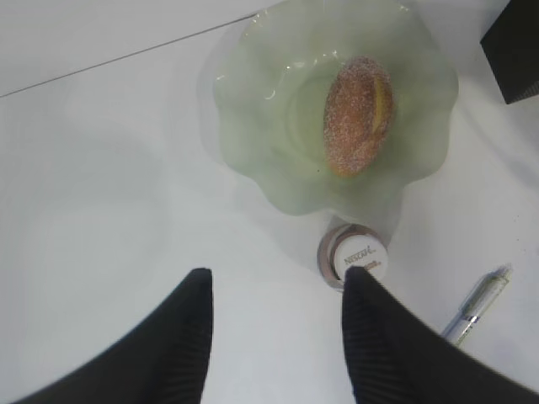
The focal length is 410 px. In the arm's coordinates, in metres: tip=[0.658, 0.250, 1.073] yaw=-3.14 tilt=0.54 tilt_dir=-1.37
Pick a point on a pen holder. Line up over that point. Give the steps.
Pen holder: pixel (509, 44)
Where the gripper would land: (307, 268)
Gap right in the picture ≈ 0.181 m
Gap up in the picture ≈ 0.201 m
Picture right, in the arm's axes = (cos(yaw), sin(yaw)) = (cos(-3.14), sin(-3.14)) = (-1.000, -0.002)
Picture up, in the arm's axes = (-sin(yaw), cos(yaw)) = (0.002, -1.000)
Move = gap right * picture right + gap up * picture up = 0.181 * (-1.000, -0.002) + 0.201 * (0.002, -1.000) = (-0.181, -0.201) m
Goal = tip + move = (0.658, 0.250) + (-0.181, -0.201) = (0.477, 0.049) m
Distance to move = sqrt((-0.181)^2 + (-0.201)^2) = 0.270 m
Lined up already (within 0.02 m)? 0.270 >= 0.02, so no
